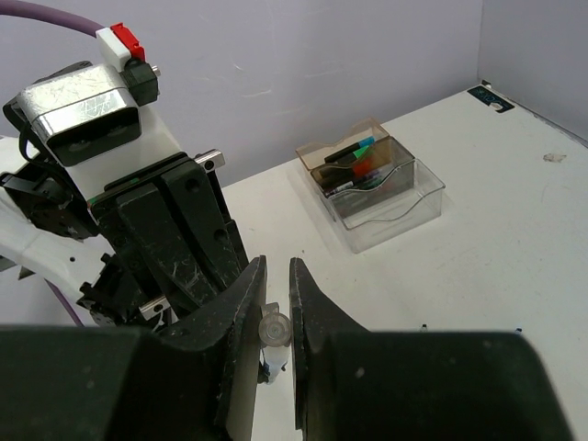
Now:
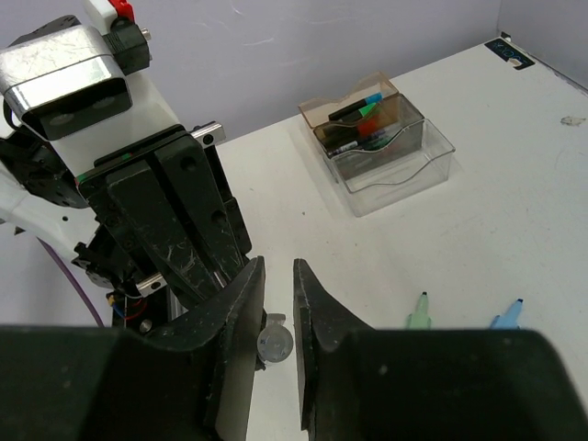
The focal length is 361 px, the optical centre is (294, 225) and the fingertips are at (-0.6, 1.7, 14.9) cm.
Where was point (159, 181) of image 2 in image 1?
[165, 201]
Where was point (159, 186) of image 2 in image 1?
[165, 206]
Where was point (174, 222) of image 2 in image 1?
[179, 240]
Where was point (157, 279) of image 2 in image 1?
[160, 302]
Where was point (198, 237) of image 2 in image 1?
[202, 254]
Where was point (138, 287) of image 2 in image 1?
[141, 309]
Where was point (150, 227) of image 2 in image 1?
[156, 245]
